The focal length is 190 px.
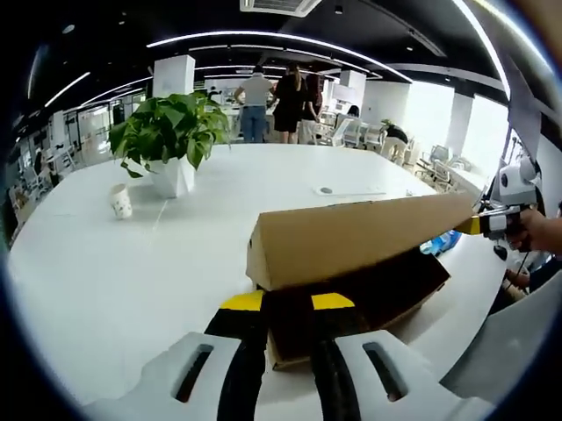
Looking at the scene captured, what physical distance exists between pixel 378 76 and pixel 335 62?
1.61 metres

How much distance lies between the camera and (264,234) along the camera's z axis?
93 millimetres

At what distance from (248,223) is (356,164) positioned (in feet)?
2.25

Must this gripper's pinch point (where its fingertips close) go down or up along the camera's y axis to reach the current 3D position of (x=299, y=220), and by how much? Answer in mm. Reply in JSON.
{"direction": "up", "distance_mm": 44}

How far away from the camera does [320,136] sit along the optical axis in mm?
3155

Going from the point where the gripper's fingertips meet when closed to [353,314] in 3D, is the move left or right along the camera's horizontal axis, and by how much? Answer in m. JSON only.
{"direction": "right", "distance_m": 0.033}

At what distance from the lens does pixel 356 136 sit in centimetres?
315.5

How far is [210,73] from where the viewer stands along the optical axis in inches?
187.87

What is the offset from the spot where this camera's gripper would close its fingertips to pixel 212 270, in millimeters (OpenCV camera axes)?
(-130, 58, 171)

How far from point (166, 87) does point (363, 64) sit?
19.464ft

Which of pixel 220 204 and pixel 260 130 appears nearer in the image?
pixel 220 204

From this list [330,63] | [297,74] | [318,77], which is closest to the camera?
[297,74]

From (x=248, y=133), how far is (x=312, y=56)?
167.20 inches

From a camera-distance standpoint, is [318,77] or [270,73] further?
[270,73]

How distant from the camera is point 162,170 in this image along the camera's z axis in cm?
39.8

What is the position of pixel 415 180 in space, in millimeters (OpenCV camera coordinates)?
(706, -159, 840)

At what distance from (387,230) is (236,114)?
130.39 inches

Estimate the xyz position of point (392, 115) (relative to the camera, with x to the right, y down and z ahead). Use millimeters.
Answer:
(3343, -3014, 4720)

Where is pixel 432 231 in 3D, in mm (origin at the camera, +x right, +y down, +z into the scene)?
(124, 19, 123)

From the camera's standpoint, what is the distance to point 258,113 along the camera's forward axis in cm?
247.3

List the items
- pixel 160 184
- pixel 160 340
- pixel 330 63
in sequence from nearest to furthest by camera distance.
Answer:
pixel 160 340, pixel 160 184, pixel 330 63

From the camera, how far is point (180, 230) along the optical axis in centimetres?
36.8

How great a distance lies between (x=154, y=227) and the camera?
0.36 metres

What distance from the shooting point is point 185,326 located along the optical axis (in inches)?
7.84

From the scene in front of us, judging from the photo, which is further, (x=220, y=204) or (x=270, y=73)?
(x=270, y=73)

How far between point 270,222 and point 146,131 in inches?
16.46

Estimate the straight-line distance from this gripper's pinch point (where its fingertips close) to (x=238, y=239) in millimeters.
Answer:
266
